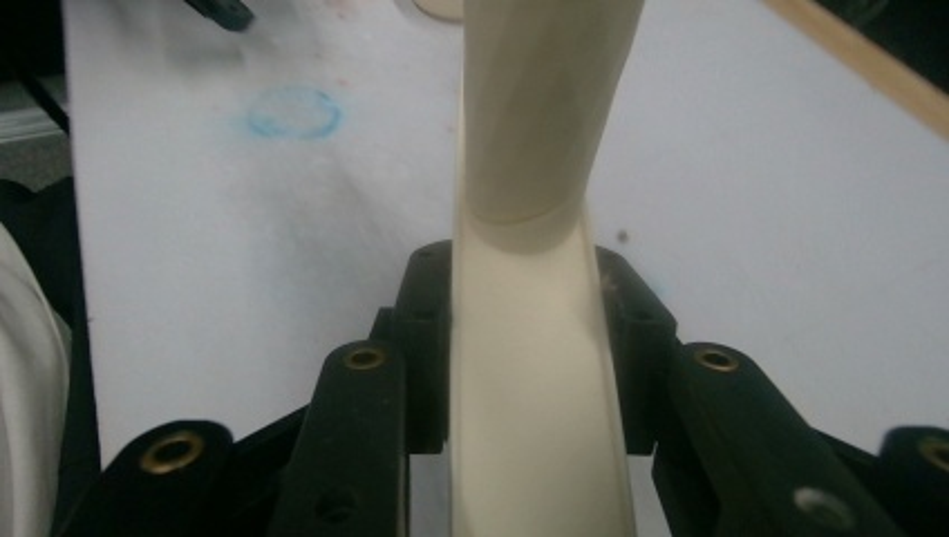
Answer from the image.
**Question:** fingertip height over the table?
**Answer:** 9 centimetres

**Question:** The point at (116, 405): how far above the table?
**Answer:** 0 centimetres

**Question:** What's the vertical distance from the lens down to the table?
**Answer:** 19 centimetres

